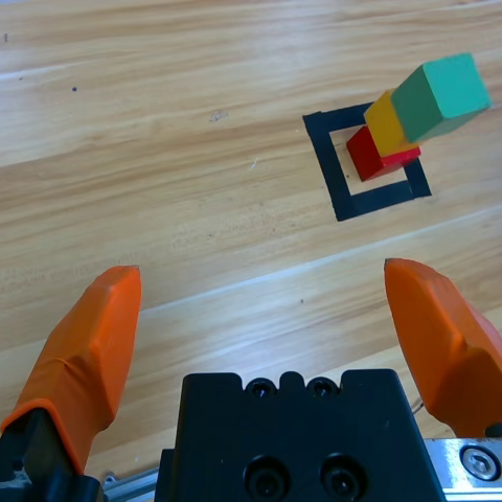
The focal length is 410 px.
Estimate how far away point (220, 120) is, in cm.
36.1
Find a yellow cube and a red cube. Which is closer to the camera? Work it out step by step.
Yellow cube: at (382, 120), depth ≈ 32.1 cm
Red cube: at (370, 164), depth ≈ 35.4 cm
Comparison: 32.1 < 35.4
Answer: yellow cube
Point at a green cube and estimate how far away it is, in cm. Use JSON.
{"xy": [445, 93], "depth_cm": 26.4}
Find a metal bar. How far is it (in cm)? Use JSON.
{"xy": [501, 470], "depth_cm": 6.8}
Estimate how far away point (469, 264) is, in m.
0.383
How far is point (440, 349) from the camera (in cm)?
10.3
